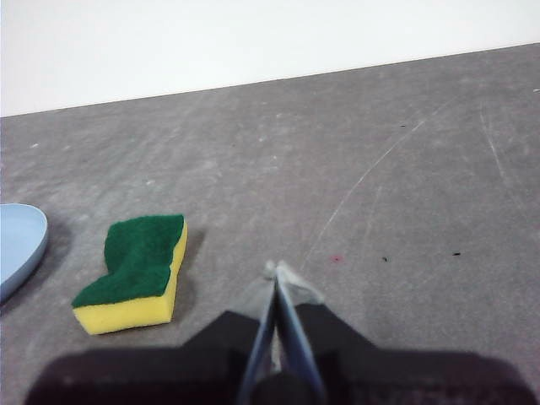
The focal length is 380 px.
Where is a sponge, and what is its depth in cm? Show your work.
Location: (145, 246)
Opposite edges: (117, 330), (140, 217)
Size in pixels = √((140 - 117)² + (330 - 217)²) = 115 px
True size ≈ 9.7 cm
Depth = focal length × true size / size in pixels = 380 × 9.7 / 115 = 32.1 cm
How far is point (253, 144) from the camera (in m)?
0.517
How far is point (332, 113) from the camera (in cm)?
56.5
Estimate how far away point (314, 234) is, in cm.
33.7
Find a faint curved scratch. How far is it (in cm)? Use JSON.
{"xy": [423, 121], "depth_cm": 48.9}
